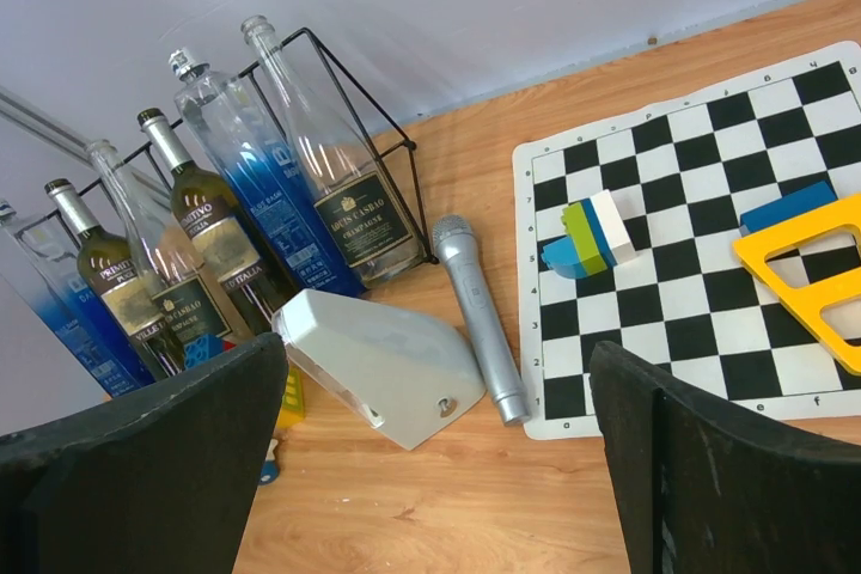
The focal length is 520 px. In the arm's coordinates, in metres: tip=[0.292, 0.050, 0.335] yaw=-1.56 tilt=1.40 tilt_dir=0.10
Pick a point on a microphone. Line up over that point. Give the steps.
Microphone: pixel (456, 250)
Spot straight below the gripper: (639, 484)
Offset right in the image ~ -0.140 m
Offset up in the image ~ 0.234 m
Image right, in the arm's axes = (cos(yaw), sin(yaw)) = (cos(-1.56), sin(-1.56)) = (0.011, -1.000)
Image up, in the arm's axes = (-sin(yaw), cos(yaw)) = (1.000, 0.011)
Move = offset right * image right + offset up * image up = -0.140 * (0.011, -1.000) + 0.234 * (1.000, 0.011) = (0.232, 0.143) m
New position = tip + move = (0.292, 0.050) + (0.232, 0.143) = (0.524, 0.193) m
Length of the move = sqrt(0.232**2 + 0.143**2) = 0.273 m
Lined up to begin with (within 0.02 m)? 0.273 >= 0.02, so no
